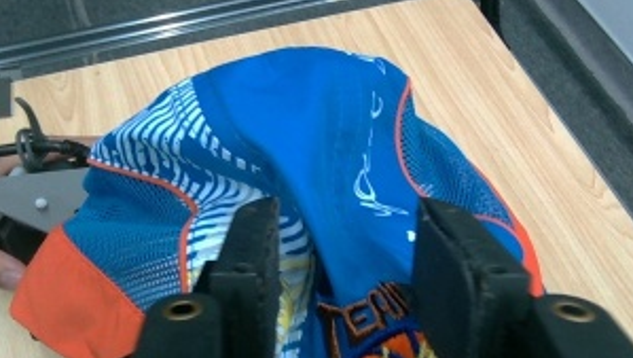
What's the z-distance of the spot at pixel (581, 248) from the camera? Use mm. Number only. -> 422
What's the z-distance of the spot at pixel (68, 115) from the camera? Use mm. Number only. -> 418
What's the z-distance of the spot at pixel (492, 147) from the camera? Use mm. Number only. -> 464
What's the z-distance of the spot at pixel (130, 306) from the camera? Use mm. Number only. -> 157
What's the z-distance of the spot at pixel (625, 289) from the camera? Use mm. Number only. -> 409
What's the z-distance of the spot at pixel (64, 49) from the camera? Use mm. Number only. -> 1204
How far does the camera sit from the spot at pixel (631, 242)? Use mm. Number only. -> 433
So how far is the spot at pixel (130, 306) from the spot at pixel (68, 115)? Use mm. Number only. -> 324
